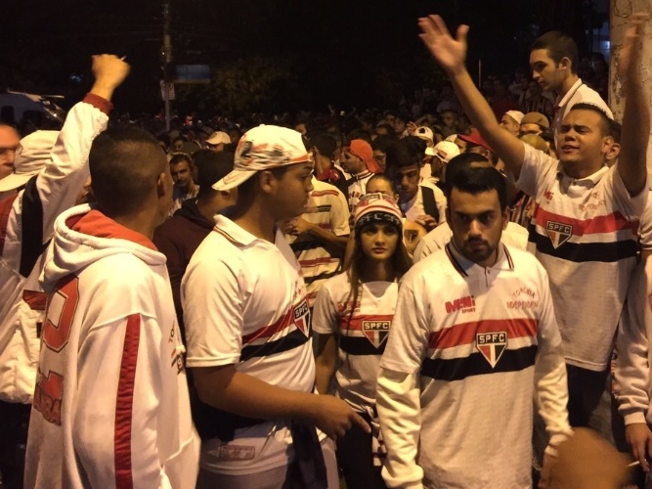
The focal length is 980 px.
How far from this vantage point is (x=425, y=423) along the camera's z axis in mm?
4145

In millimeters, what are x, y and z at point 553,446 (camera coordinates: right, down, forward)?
(898, 796, 3819)

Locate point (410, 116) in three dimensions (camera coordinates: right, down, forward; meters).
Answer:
(2.08, -3.15, 24.09)

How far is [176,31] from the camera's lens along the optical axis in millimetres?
36438

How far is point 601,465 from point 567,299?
8.57 feet

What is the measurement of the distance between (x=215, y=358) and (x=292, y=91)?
105ft

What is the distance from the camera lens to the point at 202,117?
39.3 metres

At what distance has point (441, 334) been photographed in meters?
4.08

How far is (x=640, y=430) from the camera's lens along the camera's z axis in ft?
15.4

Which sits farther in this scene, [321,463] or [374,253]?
[374,253]

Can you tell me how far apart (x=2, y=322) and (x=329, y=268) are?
111 inches

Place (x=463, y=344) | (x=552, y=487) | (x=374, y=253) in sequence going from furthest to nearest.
(x=374, y=253) > (x=463, y=344) > (x=552, y=487)

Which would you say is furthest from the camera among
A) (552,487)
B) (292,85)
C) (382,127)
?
(292,85)

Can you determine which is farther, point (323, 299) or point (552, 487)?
point (323, 299)

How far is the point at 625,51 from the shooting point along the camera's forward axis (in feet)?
14.5

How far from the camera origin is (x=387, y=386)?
4079 mm

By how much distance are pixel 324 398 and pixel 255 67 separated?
106 ft

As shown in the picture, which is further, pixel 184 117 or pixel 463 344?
pixel 184 117

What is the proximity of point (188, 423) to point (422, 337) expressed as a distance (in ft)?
3.60

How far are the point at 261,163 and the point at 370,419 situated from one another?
6.04ft

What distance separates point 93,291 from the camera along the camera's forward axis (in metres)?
3.16

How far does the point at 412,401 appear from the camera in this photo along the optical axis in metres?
4.07

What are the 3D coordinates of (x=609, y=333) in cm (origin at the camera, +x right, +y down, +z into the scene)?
(138, 43, 471)
